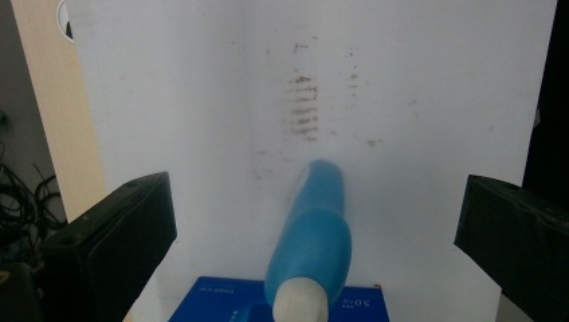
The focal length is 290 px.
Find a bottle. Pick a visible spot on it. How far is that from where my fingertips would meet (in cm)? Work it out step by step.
Where the fingertips would meet: at (311, 177), depth ≈ 11.2 cm
Bottle: at (309, 266), depth ≈ 18.2 cm
Ahead = object depth - fingertip depth = 18.2 - 11.2 = 7.0 cm
Right of the fingertips ≈ 0.6 cm
Down from the fingertips ≈ 6.0 cm
Straight-line distance = √(ahead² + right² + down²) = √(7.0² + 0.6² + 6.0²) = 9.2 cm
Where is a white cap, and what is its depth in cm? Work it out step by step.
Position in the image: (301, 299)
Edge pixels: (275, 299), (326, 299)
Size in the image = 326 - 275 = 51 px
Actual size ≈ 3.0 cm
Depth = focal length × actual size / size in the image = 290 × 3.0 / 51 = 17.1 cm
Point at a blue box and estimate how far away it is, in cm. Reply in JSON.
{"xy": [224, 299], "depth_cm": 35.7}
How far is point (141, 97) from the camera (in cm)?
34.6
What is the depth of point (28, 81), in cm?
112.6
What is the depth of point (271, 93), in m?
0.323
